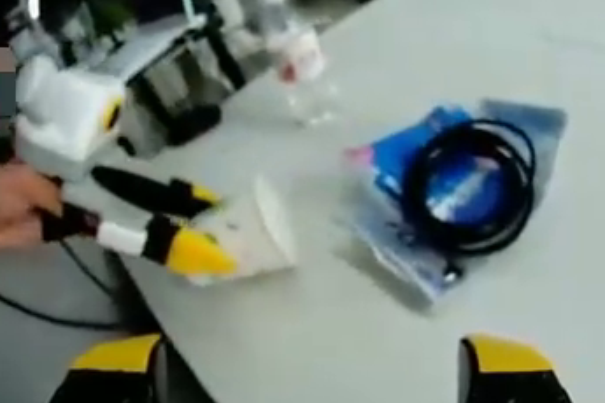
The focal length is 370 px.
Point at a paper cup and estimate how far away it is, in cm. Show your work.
Pixel: (249, 225)
Endpoints: (232, 200), (247, 276)
Size in pixels = √((247 - 232)² + (276 - 200)²) = 77 px
Actual size ≈ 5.6 cm
Depth = focal length × actual size / size in pixels = 370 × 5.6 / 77 = 26.9 cm
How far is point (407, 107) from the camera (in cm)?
40.5
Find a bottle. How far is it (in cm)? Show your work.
Pixel: (291, 41)
Endpoints: (273, 61), (319, 44)
Size in pixels = √((319 - 273)² + (61 - 44)²) = 49 px
Actual size ≈ 5.5 cm
Depth = focal length × actual size / size in pixels = 370 × 5.5 / 49 = 41.5 cm
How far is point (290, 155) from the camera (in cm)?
42.3
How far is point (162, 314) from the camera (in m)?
0.305
